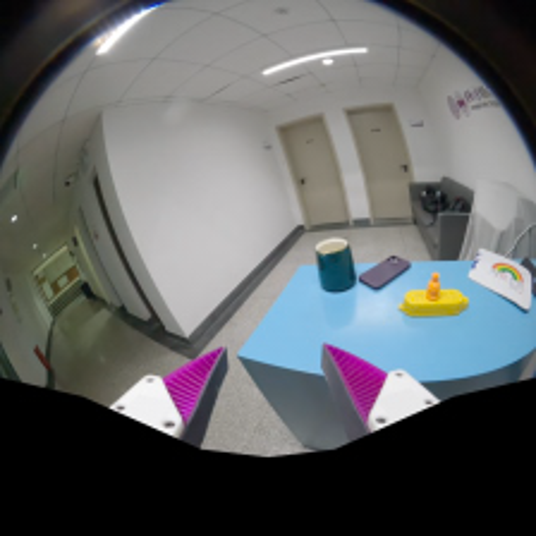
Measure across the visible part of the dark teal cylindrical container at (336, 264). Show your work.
Real size ≈ 8.7 cm
Edge pixels: (319, 267), (353, 262)
Size in pixels = √((353 − 319)² + (267 − 262)²) = 34 px
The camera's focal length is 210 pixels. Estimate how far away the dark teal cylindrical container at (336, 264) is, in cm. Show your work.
Depth = focal length × real size ÷ size in pixels = 210 × 8.7 ÷ 34 = 53.7 cm
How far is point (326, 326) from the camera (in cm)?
43.3
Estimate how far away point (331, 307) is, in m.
0.486
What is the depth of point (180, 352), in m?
1.756
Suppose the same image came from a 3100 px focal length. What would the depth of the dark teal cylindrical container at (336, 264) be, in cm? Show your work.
Depth = focal length × real size ÷ size in pixels = 3100 × 8.7 ÷ 34 = 793.2 cm
